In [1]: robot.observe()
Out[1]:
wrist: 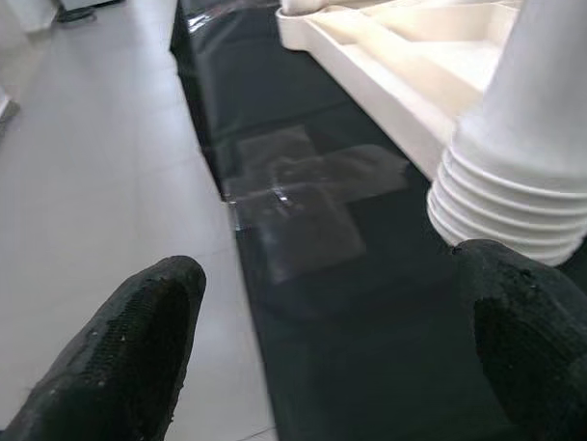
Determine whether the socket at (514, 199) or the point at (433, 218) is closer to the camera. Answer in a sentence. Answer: The socket at (514, 199) is the nearer one.
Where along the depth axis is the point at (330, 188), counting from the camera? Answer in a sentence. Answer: It's roughly 24.9 cm from the lens.
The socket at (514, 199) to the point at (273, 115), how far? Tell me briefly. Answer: roughly 21.8 cm
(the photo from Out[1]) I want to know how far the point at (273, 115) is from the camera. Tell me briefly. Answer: About 32.6 cm from the camera.
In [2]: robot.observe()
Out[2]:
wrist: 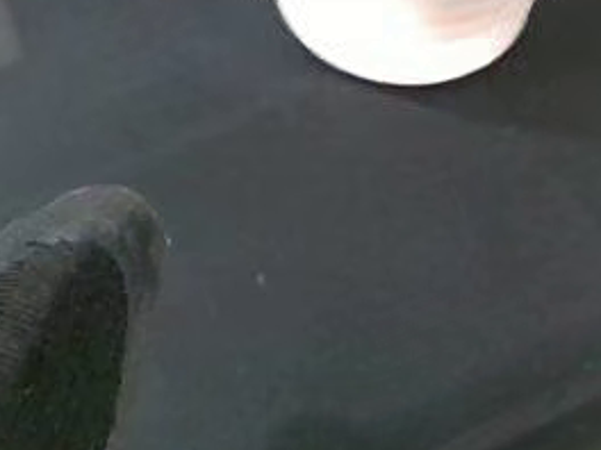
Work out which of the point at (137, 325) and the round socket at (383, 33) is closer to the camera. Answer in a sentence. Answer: That would be the point at (137, 325).
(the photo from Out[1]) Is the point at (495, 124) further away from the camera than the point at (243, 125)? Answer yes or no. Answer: No
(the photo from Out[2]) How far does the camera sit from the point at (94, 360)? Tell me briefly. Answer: Around 8.5 cm.
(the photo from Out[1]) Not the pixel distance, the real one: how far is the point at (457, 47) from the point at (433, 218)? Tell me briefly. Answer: approx 20.9 cm
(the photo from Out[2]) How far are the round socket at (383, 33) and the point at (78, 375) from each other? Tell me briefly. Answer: About 13.5 cm.
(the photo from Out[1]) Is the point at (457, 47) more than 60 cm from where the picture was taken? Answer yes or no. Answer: No
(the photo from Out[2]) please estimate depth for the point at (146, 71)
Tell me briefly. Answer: Roughly 21.9 cm.
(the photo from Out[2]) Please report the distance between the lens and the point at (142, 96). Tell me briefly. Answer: About 21.6 cm.
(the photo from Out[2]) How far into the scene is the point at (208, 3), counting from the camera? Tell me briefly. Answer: Estimated at 22.7 cm.
